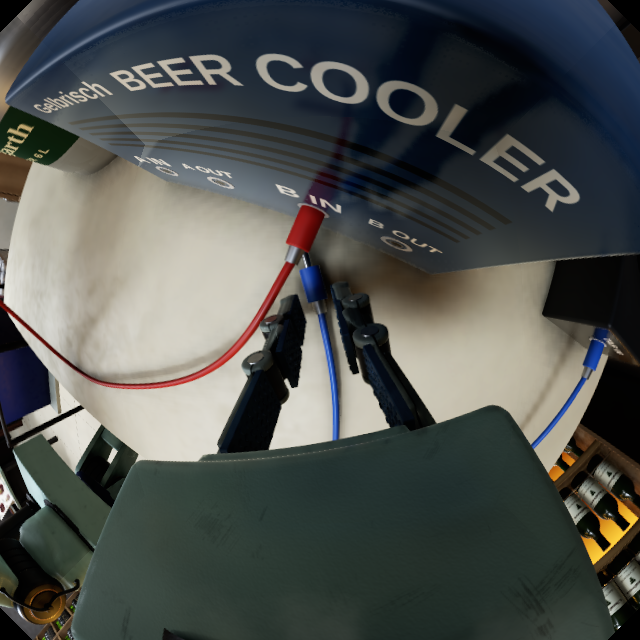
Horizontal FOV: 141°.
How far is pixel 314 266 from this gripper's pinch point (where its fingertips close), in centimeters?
4.2

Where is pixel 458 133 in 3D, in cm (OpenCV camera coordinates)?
(2.7, -3.7, 3.7)

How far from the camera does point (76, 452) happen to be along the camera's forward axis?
1294 millimetres

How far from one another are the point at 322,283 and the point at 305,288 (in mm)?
13

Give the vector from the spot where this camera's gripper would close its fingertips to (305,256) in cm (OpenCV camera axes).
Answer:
(-1.0, -4.6, 2.2)

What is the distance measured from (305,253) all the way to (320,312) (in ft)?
0.15

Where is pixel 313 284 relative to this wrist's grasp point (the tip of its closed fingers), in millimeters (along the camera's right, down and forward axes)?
(-4, -24, 20)

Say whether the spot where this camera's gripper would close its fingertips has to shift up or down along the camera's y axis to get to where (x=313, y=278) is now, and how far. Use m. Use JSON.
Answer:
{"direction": "up", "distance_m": 0.028}

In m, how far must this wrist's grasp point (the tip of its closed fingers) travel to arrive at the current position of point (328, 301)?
0.04

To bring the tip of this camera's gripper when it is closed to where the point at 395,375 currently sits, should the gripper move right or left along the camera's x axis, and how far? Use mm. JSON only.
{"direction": "right", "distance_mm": 27}

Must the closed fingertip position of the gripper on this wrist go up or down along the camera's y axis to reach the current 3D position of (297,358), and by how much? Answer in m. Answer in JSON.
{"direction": "down", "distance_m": 0.024}

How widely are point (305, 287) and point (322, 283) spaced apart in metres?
0.01

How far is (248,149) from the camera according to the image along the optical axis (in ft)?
0.28

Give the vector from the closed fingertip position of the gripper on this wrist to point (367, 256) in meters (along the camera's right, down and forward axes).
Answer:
(0.039, -0.048, 0.029)

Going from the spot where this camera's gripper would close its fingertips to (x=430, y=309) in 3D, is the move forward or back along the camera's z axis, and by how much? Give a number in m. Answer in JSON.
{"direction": "forward", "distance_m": 0.030}

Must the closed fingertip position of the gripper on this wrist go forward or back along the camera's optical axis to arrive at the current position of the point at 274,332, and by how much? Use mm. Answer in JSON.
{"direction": "back", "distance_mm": 30}

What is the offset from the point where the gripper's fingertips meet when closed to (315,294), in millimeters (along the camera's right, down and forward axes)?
(-2, -16, 21)

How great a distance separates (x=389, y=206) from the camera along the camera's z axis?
0.10 meters

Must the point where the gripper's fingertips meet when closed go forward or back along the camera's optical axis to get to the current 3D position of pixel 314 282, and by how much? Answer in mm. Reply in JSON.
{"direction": "forward", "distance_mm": 20}

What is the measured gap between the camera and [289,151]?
0.254ft
